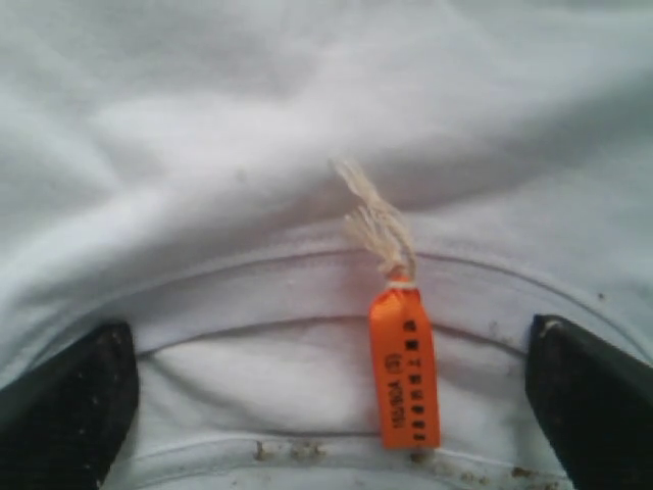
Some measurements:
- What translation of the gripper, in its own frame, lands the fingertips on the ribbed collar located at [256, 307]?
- The move is 1.8 cm to the left, 1.0 cm up and 0.6 cm forward.
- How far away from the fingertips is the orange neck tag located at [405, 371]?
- Something like 1.8 cm.
